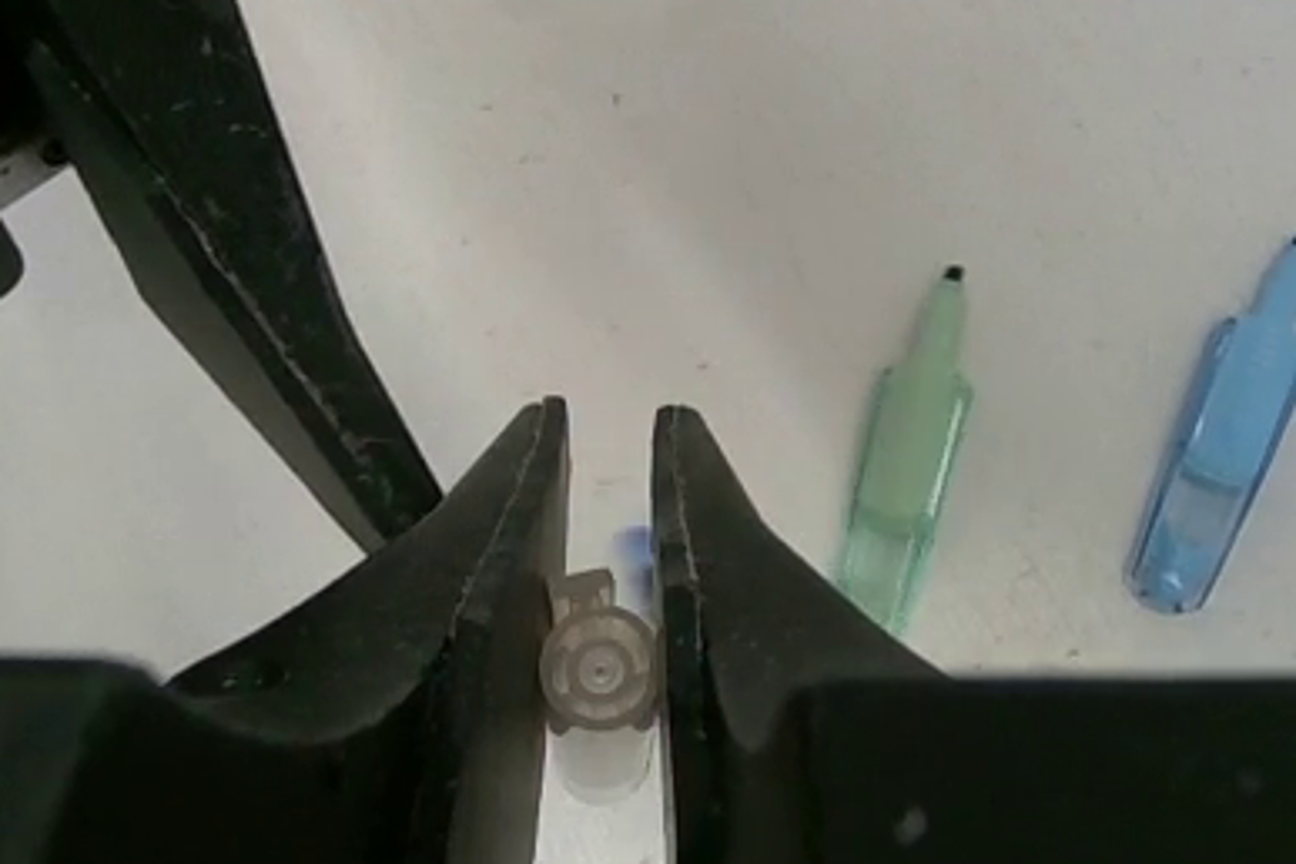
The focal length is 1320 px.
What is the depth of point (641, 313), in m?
0.41
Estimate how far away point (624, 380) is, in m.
0.40
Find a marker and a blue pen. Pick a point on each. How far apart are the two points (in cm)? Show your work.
Marker: pixel (922, 396), depth ≈ 38.2 cm
Blue pen: pixel (1244, 396), depth ≈ 36.1 cm
Difference in the image plane ≈ 8.5 cm
Depth difference = 38.2 - 36.1 = 2.1 cm
Total distance = √(difference in the image plane² + depth difference²) = √(8.5² + 2.1²) = 8.8 cm
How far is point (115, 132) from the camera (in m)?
0.12
